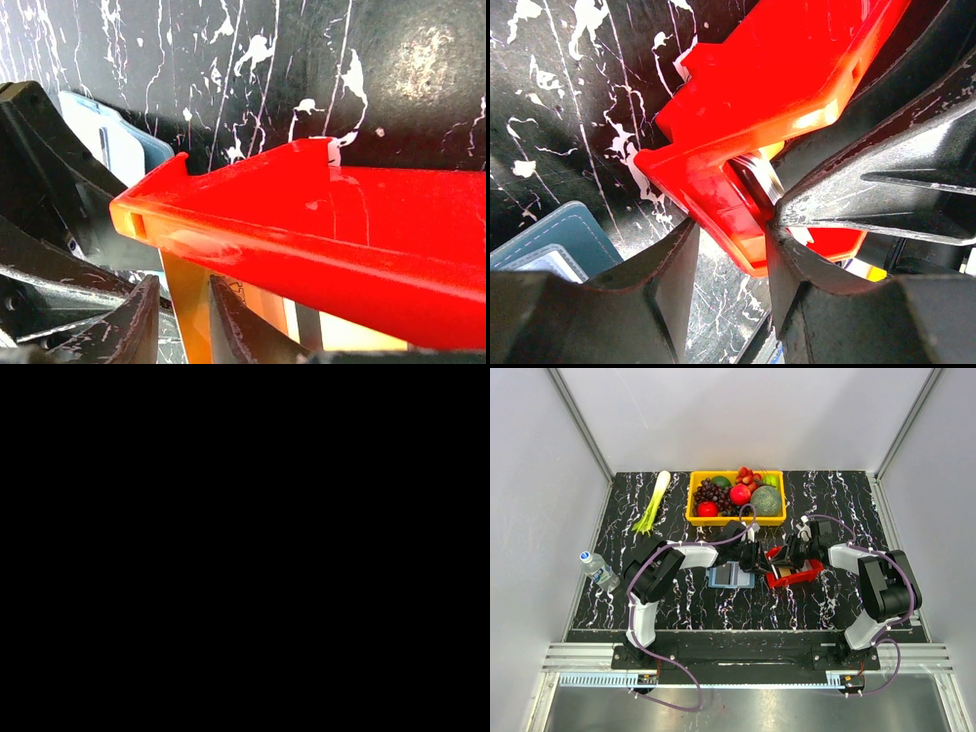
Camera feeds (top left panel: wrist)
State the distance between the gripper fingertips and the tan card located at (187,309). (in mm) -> 13 millimetres.
